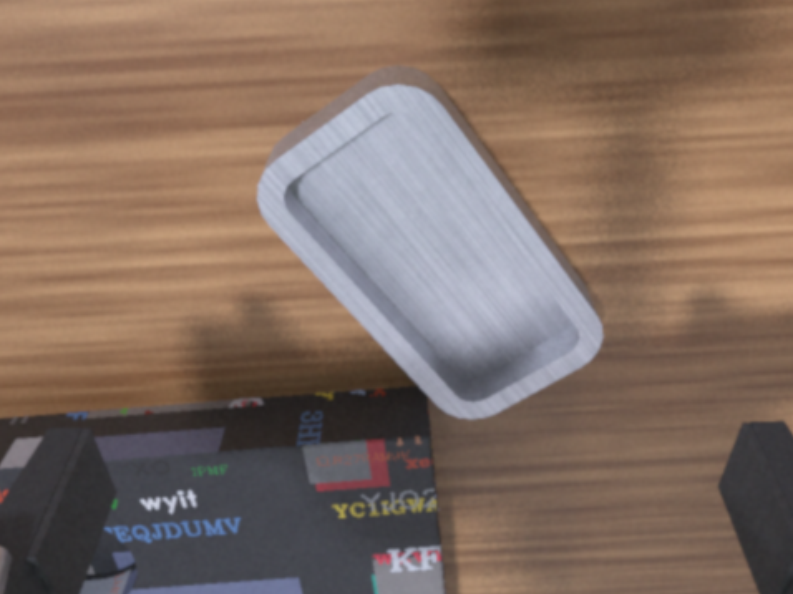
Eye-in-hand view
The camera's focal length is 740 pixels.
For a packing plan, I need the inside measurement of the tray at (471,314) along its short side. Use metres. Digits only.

0.04

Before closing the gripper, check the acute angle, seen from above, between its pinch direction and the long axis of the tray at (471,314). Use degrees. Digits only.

55

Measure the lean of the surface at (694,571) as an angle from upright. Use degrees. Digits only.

90

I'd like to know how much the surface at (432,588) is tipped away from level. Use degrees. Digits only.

0

